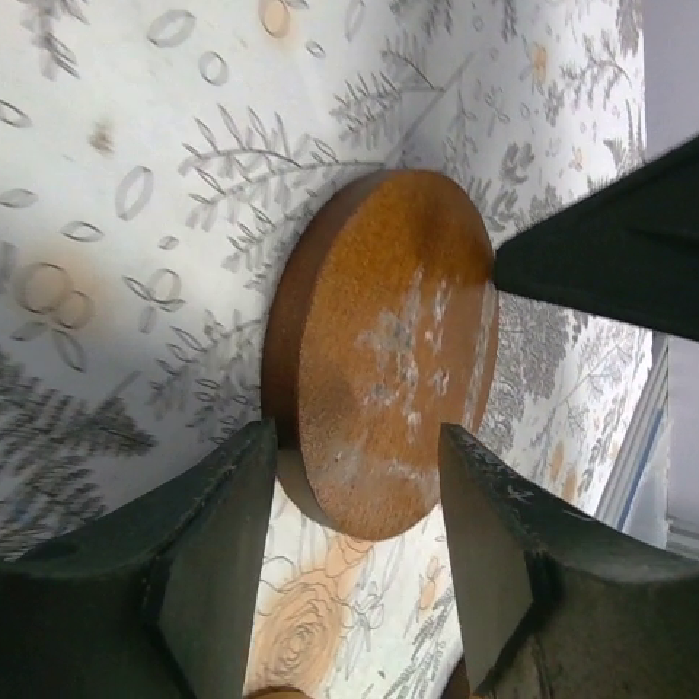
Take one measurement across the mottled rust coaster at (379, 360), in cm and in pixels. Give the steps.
Physical size ≈ 9.9 cm
Edges: (345, 533), (413, 171)
Size in pixels = √((413 − 345)² + (533 − 171)²) = 368 px
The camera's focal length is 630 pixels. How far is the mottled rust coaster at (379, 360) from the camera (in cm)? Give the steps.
Depth = focal length × physical size ÷ size in pixels = 630 × 9.9 ÷ 368 = 16.9 cm
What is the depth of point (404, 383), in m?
0.181
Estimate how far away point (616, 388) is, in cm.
43.3
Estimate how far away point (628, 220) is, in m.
0.159
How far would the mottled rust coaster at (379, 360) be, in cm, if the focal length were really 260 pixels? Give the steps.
Depth = focal length × physical size ÷ size in pixels = 260 × 9.9 ÷ 368 = 7.0 cm
